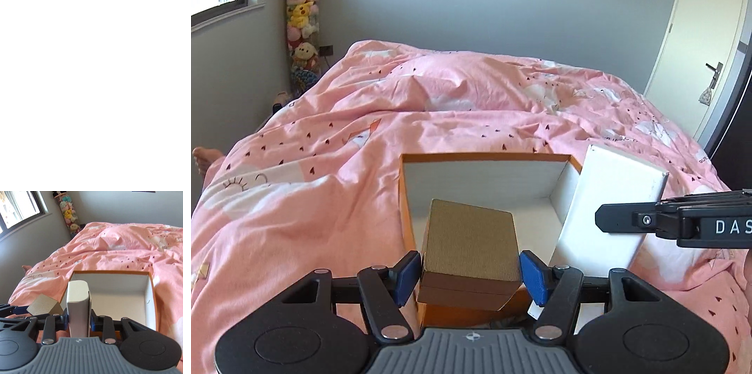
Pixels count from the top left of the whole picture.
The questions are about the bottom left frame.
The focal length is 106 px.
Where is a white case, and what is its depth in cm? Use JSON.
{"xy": [78, 309], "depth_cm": 10.5}
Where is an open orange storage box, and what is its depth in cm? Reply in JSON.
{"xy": [153, 298], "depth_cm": 25.8}
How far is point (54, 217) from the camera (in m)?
1.678
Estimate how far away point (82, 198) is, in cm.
155.7
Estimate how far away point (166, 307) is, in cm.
24.5
